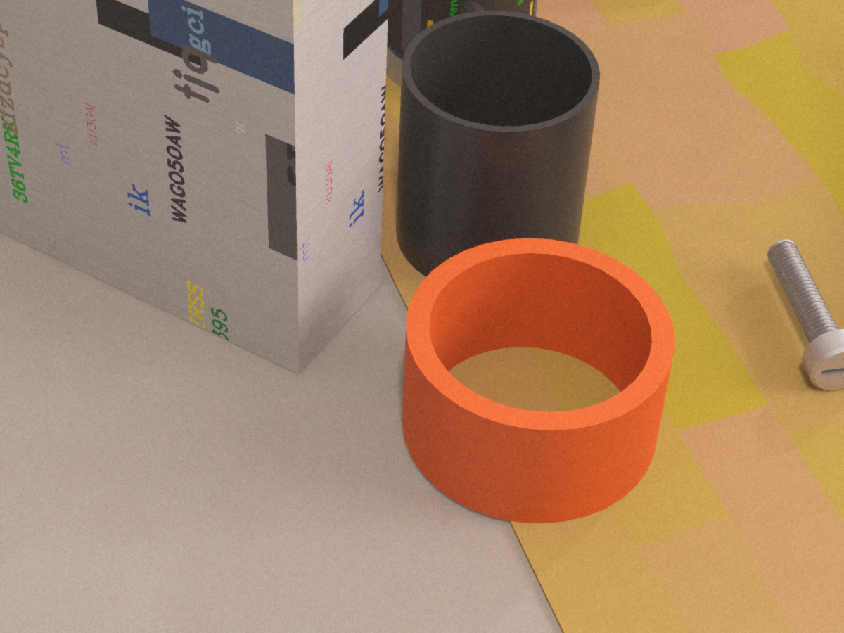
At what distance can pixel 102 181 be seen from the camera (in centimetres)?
65.5

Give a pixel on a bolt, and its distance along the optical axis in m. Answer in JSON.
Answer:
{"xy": [810, 317], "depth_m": 0.671}

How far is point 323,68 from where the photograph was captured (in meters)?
0.582

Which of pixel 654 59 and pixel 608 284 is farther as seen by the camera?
pixel 654 59

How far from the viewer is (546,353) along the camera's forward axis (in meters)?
0.674

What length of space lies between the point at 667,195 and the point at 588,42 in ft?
0.351

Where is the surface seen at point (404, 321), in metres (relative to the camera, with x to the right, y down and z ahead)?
(-0.007, 0.002, 0.685)

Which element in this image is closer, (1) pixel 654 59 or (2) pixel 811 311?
(2) pixel 811 311

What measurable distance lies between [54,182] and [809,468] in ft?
0.966

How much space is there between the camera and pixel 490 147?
0.643 metres

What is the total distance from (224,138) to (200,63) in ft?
0.094

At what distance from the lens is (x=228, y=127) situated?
599 millimetres

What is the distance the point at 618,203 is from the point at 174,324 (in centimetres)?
18.9

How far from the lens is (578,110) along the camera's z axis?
2.124 ft

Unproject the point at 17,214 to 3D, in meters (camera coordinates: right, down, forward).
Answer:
(-0.156, -0.040, 0.697)

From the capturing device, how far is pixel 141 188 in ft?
2.115

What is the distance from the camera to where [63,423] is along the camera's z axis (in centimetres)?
64.2

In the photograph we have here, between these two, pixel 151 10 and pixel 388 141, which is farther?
pixel 388 141
